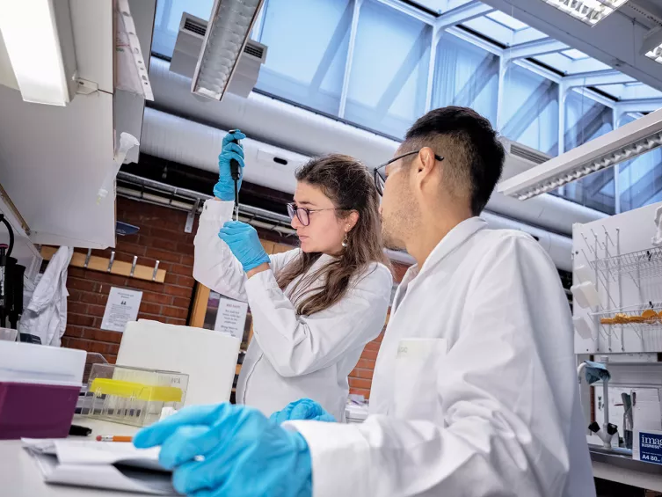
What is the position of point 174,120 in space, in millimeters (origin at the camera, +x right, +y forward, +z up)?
(-1057, 3454, 862)

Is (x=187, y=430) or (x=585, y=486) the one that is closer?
(x=187, y=430)

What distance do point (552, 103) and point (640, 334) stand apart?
3.42 meters

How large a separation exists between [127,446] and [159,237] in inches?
154

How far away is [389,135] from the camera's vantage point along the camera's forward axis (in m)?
4.54

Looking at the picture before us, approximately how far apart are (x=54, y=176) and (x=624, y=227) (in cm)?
290

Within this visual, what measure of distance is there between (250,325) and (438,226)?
3840 millimetres

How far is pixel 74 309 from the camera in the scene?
4215 millimetres

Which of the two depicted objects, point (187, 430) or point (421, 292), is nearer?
point (187, 430)

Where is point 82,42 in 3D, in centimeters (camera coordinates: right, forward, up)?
(-56, 116, 47)

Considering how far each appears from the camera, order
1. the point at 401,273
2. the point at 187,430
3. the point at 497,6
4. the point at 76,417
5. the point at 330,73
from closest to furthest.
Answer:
1. the point at 187,430
2. the point at 76,417
3. the point at 497,6
4. the point at 330,73
5. the point at 401,273

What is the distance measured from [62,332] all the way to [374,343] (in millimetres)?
2809

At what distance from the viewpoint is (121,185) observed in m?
4.18

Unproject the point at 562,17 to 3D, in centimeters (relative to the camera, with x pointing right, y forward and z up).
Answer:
(126, 274, 126)

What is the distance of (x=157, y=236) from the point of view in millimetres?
4532

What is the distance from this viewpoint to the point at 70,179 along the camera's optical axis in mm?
2218

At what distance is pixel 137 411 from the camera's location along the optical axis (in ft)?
4.26

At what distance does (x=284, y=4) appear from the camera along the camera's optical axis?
417 centimetres

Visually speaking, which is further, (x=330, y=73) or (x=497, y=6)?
(x=330, y=73)

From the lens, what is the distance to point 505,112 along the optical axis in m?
5.06

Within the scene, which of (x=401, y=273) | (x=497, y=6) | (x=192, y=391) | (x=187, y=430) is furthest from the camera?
(x=401, y=273)

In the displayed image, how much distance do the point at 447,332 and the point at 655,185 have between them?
6.19m

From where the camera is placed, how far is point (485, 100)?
16.4 feet
